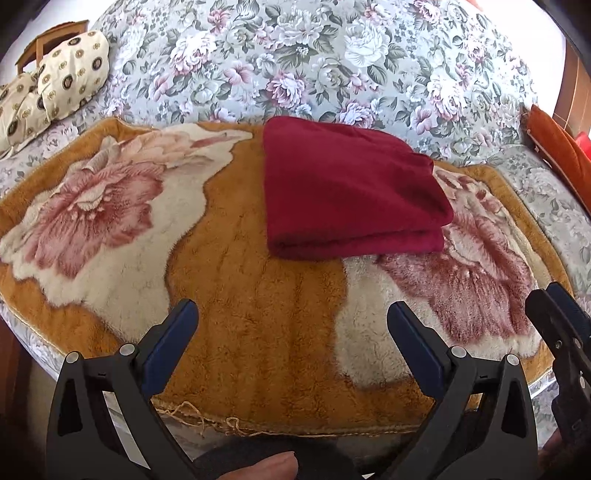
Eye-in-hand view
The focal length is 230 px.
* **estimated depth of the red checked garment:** red checked garment not visible
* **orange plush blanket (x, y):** x=258, y=317
